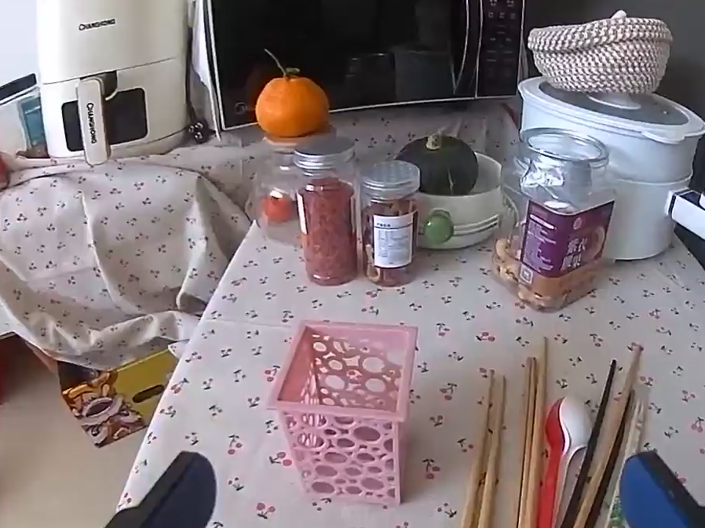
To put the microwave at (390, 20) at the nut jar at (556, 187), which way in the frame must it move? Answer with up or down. down
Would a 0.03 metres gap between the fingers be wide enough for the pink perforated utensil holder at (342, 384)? no
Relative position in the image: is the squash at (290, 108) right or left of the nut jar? left
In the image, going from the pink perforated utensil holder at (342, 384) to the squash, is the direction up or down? up
